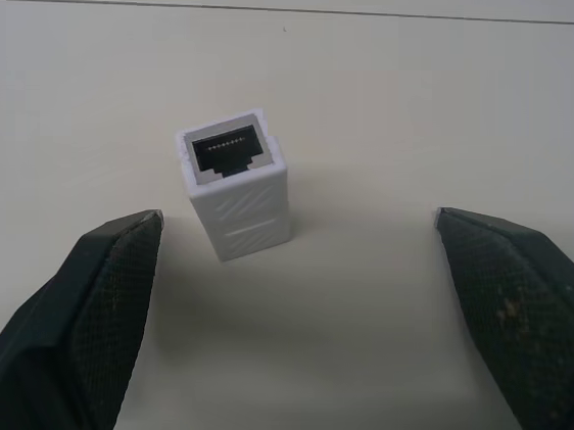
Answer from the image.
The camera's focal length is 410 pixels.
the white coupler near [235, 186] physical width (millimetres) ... 20
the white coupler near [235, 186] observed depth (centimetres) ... 8
